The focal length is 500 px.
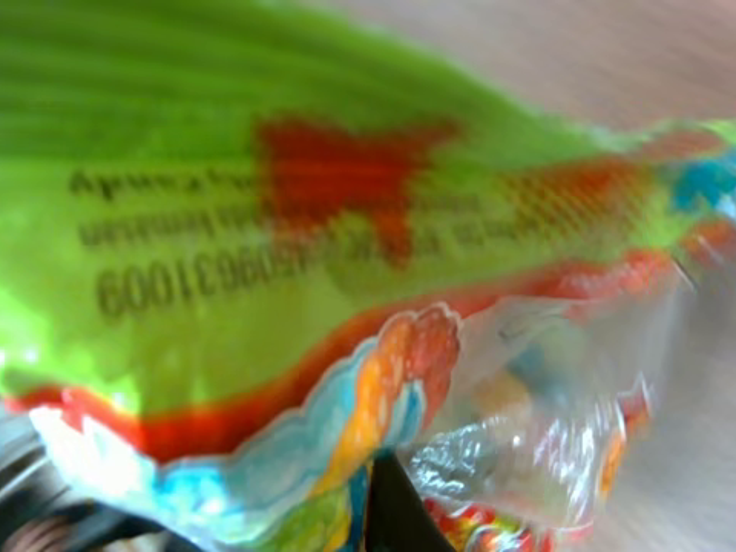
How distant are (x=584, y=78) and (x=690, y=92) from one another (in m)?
0.024

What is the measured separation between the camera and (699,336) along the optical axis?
14.4 cm

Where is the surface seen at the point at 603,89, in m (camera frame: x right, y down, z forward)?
(0.060, -0.048, 0.130)

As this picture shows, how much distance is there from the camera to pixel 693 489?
0.535 ft

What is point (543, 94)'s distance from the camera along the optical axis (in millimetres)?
137

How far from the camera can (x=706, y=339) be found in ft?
0.470

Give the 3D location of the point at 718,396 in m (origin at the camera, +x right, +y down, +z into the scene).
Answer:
(0.101, 0.035, 0.148)

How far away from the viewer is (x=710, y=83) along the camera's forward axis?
120mm

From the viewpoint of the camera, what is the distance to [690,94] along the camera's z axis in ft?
0.401

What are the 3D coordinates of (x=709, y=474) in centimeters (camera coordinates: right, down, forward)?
(10.6, 6.2, 15.8)

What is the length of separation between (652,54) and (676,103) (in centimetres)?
1.3

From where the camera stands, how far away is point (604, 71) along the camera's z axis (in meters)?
0.128

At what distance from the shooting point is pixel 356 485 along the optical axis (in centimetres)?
7.3

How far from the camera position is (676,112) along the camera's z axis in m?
0.125
